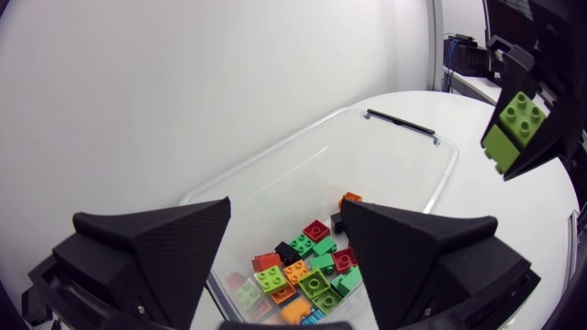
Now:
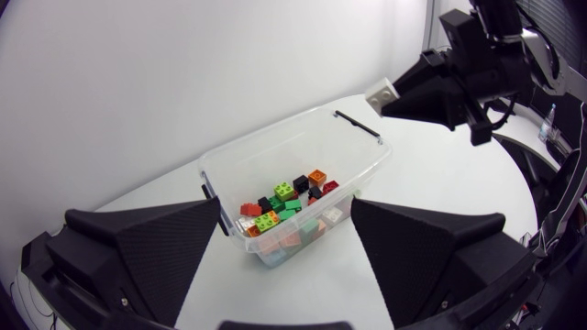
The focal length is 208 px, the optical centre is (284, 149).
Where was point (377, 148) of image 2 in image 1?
[435, 150]
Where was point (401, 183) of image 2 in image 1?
[448, 190]
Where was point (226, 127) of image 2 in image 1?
[225, 153]
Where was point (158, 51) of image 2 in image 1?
[130, 66]
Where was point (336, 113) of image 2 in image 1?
[368, 112]
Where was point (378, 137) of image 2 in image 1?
[433, 136]
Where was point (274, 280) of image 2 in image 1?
out of view
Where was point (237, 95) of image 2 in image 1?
[234, 112]
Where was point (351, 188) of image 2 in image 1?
hidden
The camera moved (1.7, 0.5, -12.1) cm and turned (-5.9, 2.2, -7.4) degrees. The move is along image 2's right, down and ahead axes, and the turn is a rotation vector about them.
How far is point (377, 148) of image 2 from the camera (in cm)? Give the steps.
Same point in image 1: (435, 150)
Lens distortion: too large to triangulate
Depth ≈ 34.0 cm
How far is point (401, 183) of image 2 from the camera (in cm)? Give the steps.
Same point in image 1: (448, 190)
Lens distortion: too large to triangulate
Depth ≈ 47.0 cm
